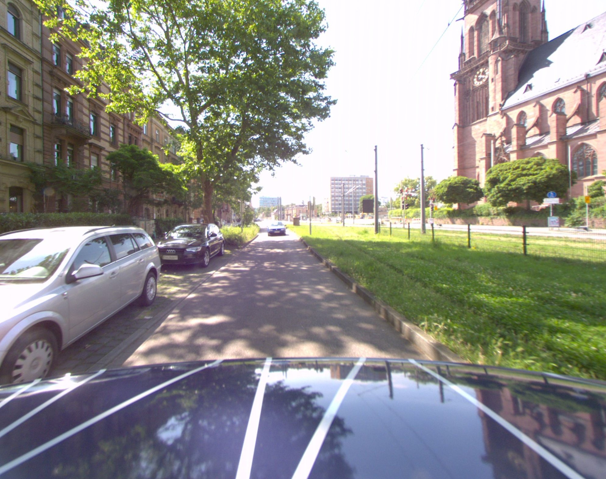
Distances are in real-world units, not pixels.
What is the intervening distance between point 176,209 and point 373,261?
136 ft

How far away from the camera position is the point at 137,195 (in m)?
19.5

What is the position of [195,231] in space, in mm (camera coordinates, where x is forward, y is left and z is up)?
(12421, 5079, 386)

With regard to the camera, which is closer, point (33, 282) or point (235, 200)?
point (33, 282)

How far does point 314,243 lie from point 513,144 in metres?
48.0

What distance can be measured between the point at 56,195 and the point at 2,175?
4374mm

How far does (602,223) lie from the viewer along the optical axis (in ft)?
94.1

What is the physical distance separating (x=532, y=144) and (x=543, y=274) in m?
51.1

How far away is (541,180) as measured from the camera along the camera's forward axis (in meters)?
32.3

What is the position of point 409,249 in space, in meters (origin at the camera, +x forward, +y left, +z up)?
(13.65, -4.82, -0.42)

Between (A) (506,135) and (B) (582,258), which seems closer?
(B) (582,258)

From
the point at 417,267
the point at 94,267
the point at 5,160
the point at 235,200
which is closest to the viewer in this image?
the point at 94,267

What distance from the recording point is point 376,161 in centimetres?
2309

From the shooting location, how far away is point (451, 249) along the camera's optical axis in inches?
540

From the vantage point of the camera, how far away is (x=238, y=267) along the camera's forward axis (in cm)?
987

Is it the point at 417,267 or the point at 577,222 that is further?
the point at 577,222

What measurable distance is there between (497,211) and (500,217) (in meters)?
0.88

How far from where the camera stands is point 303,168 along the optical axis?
16703 millimetres

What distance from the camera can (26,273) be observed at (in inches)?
139

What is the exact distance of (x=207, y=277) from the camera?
26.8ft

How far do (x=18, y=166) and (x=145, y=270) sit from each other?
18.0m

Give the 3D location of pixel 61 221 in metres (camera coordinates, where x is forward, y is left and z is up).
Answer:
(10.99, 10.72, 0.77)

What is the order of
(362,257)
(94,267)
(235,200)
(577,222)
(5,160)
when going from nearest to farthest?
(94,267)
(362,257)
(5,160)
(577,222)
(235,200)
